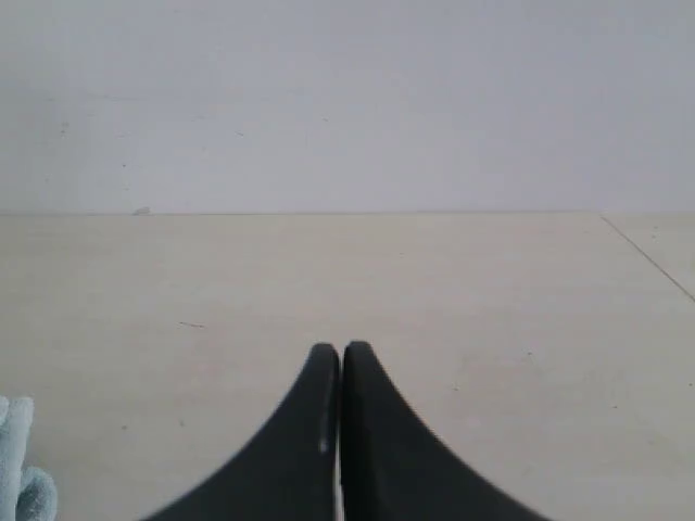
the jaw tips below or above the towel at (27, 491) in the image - above
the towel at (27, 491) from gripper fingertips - 0.306 meters
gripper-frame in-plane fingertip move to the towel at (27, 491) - left: 0.190 meters, down: 0.186 meters
